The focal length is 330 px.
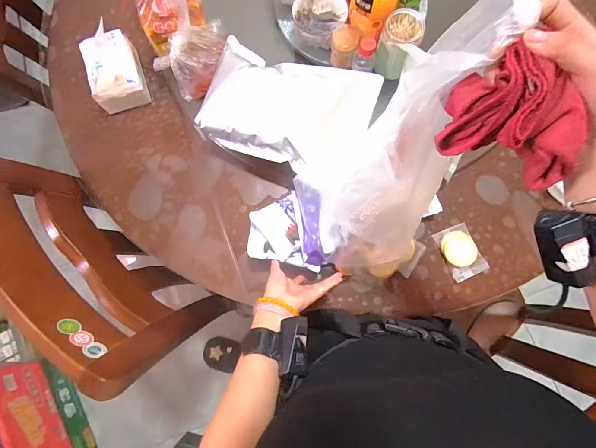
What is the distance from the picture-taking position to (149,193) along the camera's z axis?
26.56 inches

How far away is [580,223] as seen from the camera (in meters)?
0.27

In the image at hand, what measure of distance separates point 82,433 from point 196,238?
3.737ft

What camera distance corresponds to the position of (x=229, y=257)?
652 mm

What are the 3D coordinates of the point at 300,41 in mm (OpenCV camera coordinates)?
(6, -379, 693)

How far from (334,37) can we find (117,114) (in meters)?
0.47

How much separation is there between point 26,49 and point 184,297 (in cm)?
72.6

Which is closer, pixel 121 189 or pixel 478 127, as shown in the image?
pixel 478 127

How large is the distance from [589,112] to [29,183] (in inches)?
30.51

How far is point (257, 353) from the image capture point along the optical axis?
0.43 m

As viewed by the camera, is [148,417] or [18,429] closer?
[18,429]

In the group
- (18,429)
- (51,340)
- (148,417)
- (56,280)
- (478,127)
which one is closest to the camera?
(478,127)

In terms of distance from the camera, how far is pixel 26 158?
1.64 metres

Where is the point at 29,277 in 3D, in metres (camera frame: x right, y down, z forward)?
(-0.398, 0.080, 0.495)

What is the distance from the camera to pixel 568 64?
0.802ft

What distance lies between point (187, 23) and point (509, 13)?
485 mm

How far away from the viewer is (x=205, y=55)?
61.2cm

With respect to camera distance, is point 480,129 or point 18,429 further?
point 18,429

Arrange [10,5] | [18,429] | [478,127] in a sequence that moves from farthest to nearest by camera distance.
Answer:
[18,429] → [10,5] → [478,127]

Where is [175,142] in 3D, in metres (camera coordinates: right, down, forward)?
(-0.258, -0.172, 0.704)

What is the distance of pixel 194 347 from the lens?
1336 millimetres

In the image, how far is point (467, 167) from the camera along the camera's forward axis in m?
0.67

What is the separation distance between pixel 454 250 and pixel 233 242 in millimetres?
425
